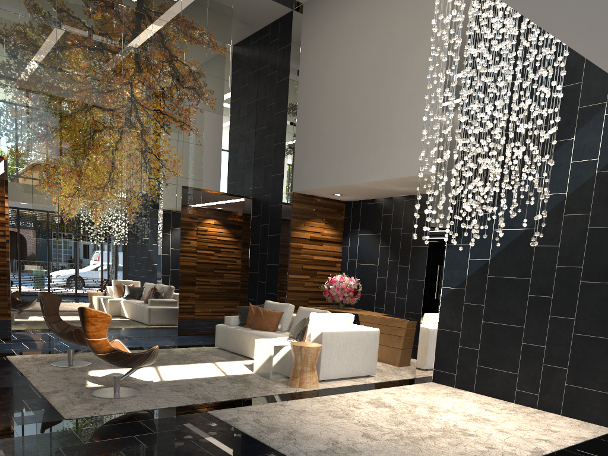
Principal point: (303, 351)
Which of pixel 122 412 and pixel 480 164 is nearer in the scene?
pixel 122 412

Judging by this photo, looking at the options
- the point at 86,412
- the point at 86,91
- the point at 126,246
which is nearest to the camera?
the point at 86,412

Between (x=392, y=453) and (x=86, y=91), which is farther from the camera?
(x=86, y=91)

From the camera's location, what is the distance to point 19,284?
8.08 m

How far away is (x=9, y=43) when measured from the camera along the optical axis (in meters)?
6.74

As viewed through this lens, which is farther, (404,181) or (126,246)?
(126,246)

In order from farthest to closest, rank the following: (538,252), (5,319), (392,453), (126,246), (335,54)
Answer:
(5,319) → (126,246) → (335,54) → (538,252) → (392,453)

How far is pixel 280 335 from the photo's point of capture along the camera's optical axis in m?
7.59

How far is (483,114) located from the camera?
4642mm

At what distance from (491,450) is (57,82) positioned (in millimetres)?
7370

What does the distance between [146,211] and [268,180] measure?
2.71 m

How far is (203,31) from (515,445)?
7.90m

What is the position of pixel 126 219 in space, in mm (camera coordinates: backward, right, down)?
(-8022, -2777, -2053)

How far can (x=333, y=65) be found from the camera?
8290 millimetres

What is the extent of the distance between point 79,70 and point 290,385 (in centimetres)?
545

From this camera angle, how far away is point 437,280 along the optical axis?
687 cm

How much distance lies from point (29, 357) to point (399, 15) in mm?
6969

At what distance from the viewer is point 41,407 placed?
15.6ft

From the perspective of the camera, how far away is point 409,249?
8.87 m

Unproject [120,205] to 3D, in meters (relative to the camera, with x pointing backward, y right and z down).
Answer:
(-7.93, -2.84, -2.25)

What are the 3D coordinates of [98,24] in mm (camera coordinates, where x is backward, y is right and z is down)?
(-7340, -2941, -4679)

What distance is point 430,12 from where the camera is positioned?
22.2 feet

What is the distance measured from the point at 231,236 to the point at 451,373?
27.6 ft
